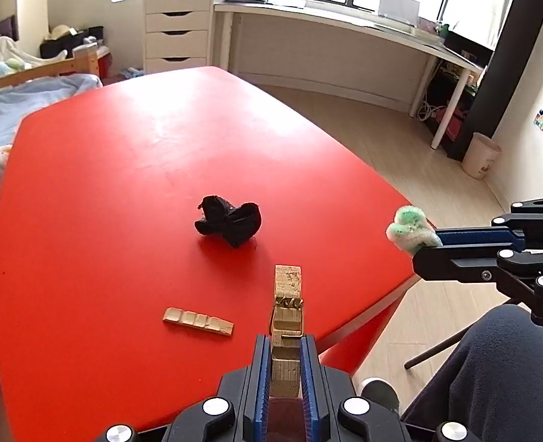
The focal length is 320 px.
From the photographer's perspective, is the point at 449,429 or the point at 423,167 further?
the point at 423,167

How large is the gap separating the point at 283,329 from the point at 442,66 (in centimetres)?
230.9

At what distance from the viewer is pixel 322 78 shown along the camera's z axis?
1.993 metres

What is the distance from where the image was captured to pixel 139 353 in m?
0.218

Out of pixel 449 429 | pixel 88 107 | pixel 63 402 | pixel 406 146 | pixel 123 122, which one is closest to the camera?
pixel 449 429

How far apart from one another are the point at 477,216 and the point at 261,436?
1566 mm

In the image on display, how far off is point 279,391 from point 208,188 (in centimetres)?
29.9

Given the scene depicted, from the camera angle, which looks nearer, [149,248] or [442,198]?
[149,248]

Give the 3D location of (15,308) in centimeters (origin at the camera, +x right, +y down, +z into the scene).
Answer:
(-25.4, 7.3, 22.4)

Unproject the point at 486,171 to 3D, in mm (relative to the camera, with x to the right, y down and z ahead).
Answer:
(1254, -342, 1538)

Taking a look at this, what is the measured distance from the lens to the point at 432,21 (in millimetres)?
1614

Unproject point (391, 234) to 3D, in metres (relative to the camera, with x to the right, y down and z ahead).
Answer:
(0.059, 0.006, 0.149)

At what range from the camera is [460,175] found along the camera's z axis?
1.547 metres

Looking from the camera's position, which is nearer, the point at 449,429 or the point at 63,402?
the point at 449,429

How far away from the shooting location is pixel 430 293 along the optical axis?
35.33 inches

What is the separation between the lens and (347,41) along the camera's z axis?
5.889 feet

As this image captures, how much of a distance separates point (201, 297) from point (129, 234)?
0.113m

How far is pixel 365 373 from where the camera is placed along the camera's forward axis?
686 mm

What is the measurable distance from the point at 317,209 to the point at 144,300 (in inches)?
8.58

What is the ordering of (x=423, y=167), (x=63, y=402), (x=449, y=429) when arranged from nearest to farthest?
1. (x=449, y=429)
2. (x=63, y=402)
3. (x=423, y=167)

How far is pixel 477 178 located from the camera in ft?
5.081

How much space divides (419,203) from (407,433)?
1345mm

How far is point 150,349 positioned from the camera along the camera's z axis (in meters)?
0.222
